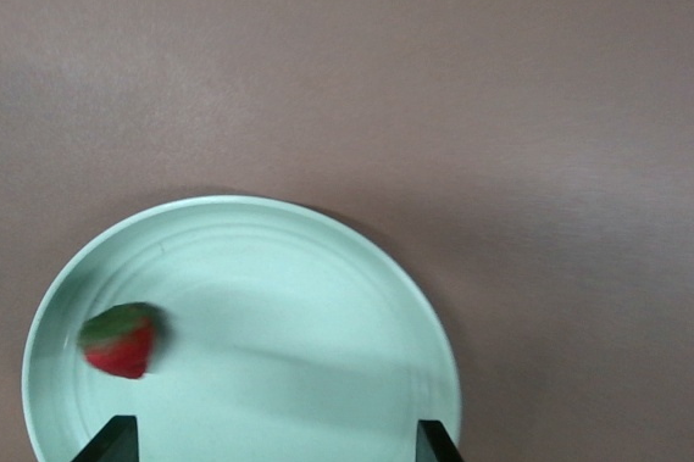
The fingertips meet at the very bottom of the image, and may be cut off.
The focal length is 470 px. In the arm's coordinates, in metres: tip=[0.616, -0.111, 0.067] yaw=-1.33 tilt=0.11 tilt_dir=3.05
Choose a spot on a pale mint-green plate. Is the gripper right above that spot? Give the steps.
Pale mint-green plate: at (294, 380)
Spot straight below the gripper: (291, 368)
Offset right in the picture: about 0.001 m
Offset up in the picture: about -0.007 m
Picture right, in the arm's axes = (cos(yaw), sin(yaw)) = (cos(-1.33), sin(-1.33)) = (0.238, -0.971)
Picture up, in the arm's axes = (-sin(yaw), cos(yaw)) = (0.971, 0.238)
Move = offset right * picture right + offset up * picture up = 0.001 * (0.238, -0.971) + (-0.007) * (0.971, 0.238) = (-0.007, -0.003) m
New position = tip + move = (0.616, -0.111) + (-0.007, -0.003) = (0.609, -0.114) m
Length of the move = sqrt((-0.007)^2 + (-0.003)^2) = 0.008 m
Lined up (within 0.02 m)? 0.008 < 0.02, so yes
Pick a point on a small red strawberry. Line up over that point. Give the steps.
Small red strawberry: at (117, 338)
Spot straight below the gripper: (291, 368)
Offset right in the picture: about -0.075 m
Offset up in the picture: about 0.023 m
Picture right, in the arm's axes = (cos(yaw), sin(yaw)) = (cos(-1.33), sin(-1.33)) = (0.238, -0.971)
Picture up, in the arm's axes = (-sin(yaw), cos(yaw)) = (0.971, 0.238)
Move = offset right * picture right + offset up * picture up = -0.075 * (0.238, -0.971) + 0.023 * (0.971, 0.238) = (0.004, 0.078) m
New position = tip + move = (0.616, -0.111) + (0.004, 0.078) = (0.620, -0.033) m
Length of the move = sqrt(0.004^2 + 0.078^2) = 0.078 m
Lined up before the move (within 0.02 m)? 0.078 >= 0.02, so no
